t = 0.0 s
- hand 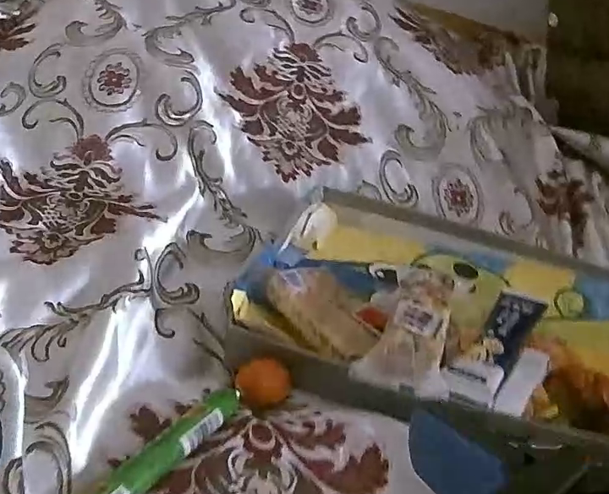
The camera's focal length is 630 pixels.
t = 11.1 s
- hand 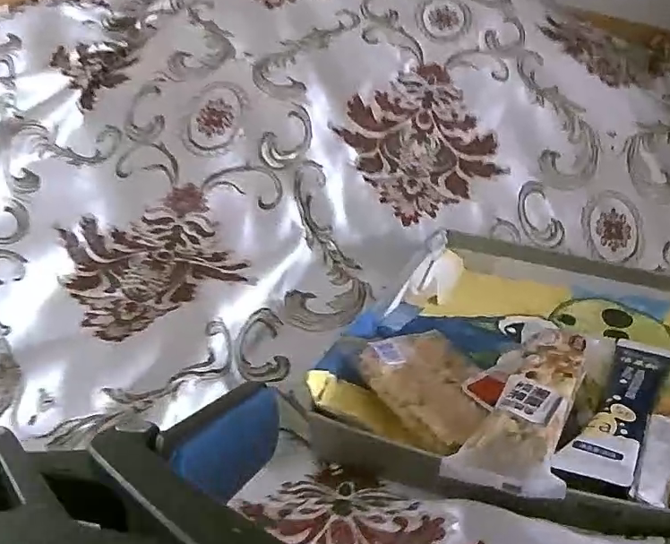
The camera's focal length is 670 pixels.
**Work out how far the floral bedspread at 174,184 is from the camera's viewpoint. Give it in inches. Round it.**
23 inches

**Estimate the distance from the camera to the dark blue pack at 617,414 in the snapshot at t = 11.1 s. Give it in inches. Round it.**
14 inches

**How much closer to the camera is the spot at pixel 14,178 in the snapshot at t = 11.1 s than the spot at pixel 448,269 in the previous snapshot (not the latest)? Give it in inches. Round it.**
4 inches

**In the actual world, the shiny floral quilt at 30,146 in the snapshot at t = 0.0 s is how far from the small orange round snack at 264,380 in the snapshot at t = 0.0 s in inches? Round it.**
14 inches

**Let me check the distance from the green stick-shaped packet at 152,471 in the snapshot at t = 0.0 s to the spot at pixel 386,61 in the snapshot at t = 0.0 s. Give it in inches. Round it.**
24 inches

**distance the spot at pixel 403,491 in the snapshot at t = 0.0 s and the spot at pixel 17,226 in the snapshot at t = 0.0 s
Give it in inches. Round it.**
13 inches

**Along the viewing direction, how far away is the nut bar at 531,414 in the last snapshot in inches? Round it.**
13 inches

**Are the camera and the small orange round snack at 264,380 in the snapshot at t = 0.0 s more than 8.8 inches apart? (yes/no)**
yes

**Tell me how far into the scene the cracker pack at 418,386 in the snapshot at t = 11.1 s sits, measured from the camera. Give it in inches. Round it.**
15 inches

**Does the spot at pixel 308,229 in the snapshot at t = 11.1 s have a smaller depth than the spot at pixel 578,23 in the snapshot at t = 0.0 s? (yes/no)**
yes

